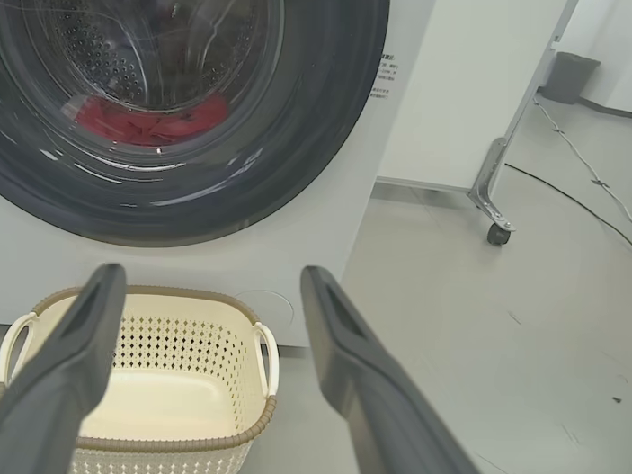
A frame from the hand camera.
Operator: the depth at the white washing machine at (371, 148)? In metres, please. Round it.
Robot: 0.54m
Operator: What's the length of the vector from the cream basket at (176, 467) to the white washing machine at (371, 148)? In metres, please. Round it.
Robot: 0.41m
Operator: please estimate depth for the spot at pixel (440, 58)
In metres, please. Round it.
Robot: 1.13m
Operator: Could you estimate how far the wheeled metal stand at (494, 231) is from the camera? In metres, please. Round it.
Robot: 1.28m
